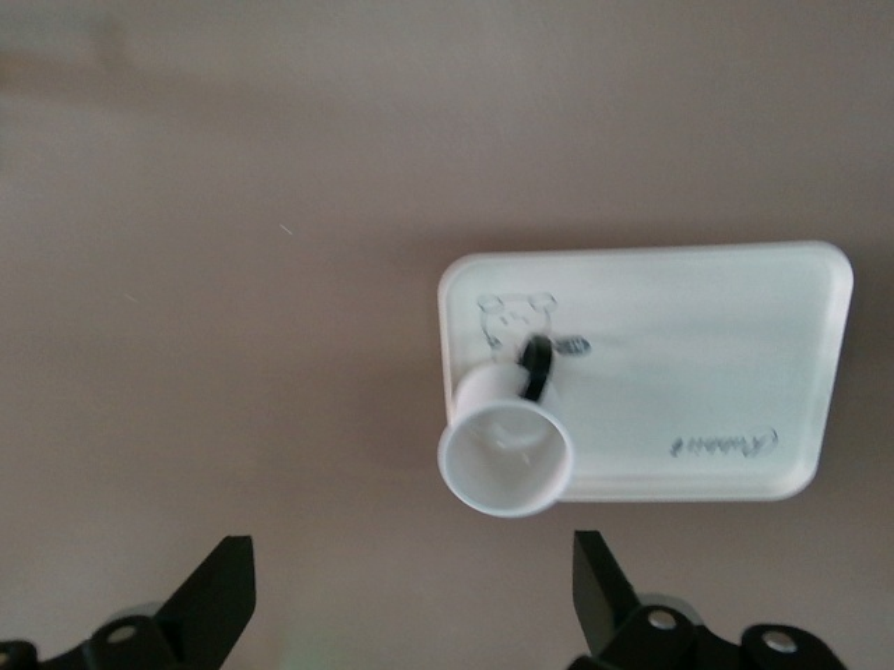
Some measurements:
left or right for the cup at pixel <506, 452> right
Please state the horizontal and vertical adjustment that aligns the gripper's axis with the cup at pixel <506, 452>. right 5.7 cm, then down 6.0 cm
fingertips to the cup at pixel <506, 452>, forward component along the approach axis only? 29.8 cm
